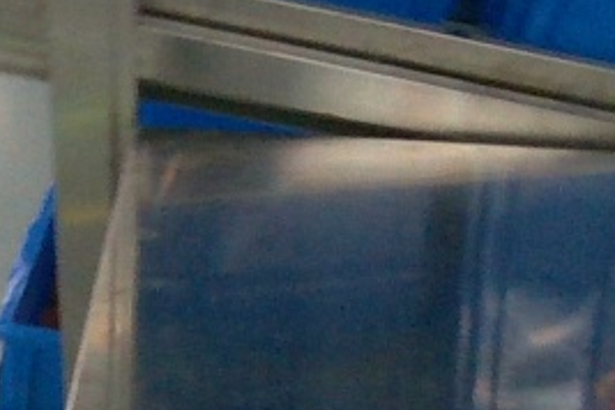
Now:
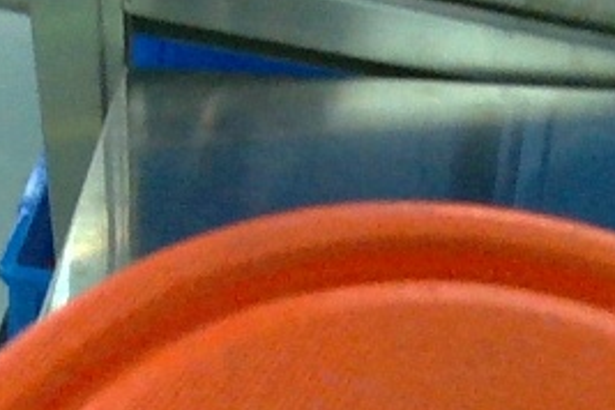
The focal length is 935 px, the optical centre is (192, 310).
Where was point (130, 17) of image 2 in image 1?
[140, 81]
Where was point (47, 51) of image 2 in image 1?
[63, 111]
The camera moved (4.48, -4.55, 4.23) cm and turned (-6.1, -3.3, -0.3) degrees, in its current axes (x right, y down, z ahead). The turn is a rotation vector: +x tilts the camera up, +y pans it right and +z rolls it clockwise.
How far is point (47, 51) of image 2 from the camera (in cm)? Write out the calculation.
In image 1: (63, 111)
Lens distortion: small
Without the rotation = (63, 111) rotated by (6.1, 3.3, 0.3) degrees = (116, 5)
Shift in x = 116 - 47 = 69 px
Pixels from centre = 116 - 192 = -76 px
Depth = (focal length * move right - pixels from centre * move ahead) / shift = (935 * 4.48 - (-76) * 4.23) / 69 = (4188.8 - (-321.48)) / 69 = 4510.28 / 69 = 65.4 cm
